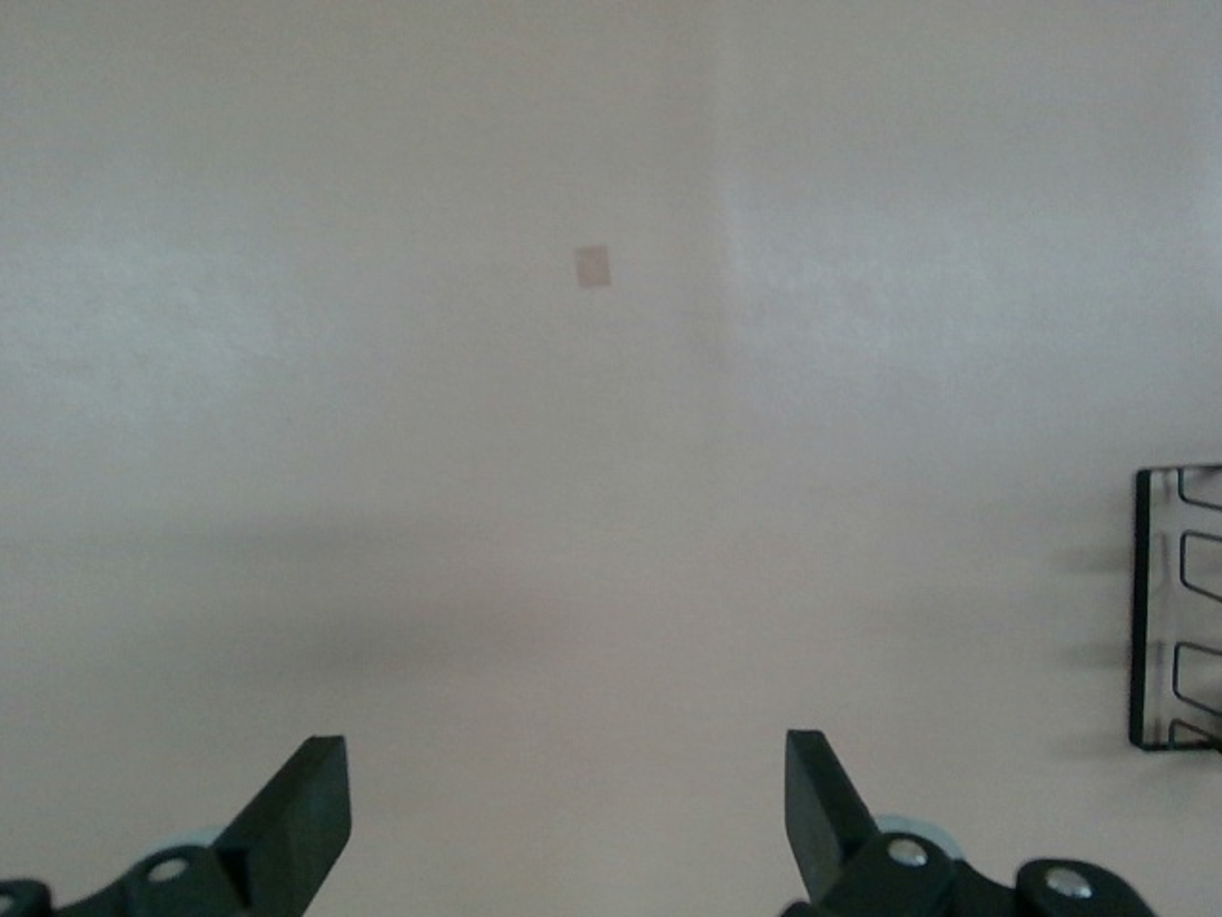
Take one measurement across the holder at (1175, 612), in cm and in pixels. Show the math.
Actual size ≈ 22.6 cm
Edge pixels: (1174, 467), (1174, 751)
Apparent size = 751 - 467 = 284 px
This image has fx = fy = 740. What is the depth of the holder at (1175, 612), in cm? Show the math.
Depth = focal length × actual size / apparent size = 740 × 22.6 / 284 = 58.9 cm
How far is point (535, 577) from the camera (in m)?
0.558
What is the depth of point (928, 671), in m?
0.572
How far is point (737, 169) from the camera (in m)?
0.532
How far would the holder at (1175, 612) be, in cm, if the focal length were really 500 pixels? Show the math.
Depth = focal length × actual size / apparent size = 500 × 22.6 / 284 = 39.8 cm
